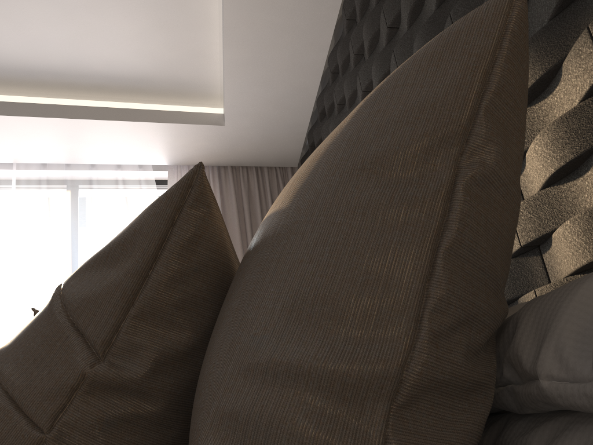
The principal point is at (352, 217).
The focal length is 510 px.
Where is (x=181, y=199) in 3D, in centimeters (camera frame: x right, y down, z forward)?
(-19, -2, 58)

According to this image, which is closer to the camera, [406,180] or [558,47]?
[406,180]

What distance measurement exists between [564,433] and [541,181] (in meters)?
0.78

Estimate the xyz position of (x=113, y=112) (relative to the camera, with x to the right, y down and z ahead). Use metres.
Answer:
(-1.40, -0.62, 3.00)

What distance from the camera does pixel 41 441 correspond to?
533mm

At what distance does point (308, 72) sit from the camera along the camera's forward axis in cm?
288

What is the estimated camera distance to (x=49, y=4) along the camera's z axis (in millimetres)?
2354

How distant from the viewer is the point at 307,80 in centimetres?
295

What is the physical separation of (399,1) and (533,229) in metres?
1.06

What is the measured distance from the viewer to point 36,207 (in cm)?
316

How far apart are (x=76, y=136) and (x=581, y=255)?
2.99 m

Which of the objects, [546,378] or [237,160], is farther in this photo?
[237,160]

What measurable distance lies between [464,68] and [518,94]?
65 millimetres

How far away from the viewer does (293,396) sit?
40 cm

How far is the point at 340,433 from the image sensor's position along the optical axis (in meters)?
0.38

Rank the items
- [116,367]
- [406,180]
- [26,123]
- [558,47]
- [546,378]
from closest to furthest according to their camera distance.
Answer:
[546,378]
[406,180]
[116,367]
[558,47]
[26,123]

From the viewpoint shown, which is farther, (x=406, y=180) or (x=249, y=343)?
(x=406, y=180)

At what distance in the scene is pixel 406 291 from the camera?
0.43 metres

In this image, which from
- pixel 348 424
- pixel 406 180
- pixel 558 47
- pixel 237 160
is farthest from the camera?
pixel 237 160

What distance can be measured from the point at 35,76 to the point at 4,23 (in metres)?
0.40

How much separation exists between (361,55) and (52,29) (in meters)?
1.53

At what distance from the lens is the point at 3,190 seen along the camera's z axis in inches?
125

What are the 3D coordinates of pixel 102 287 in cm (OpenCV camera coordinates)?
(-28, 8, 58)
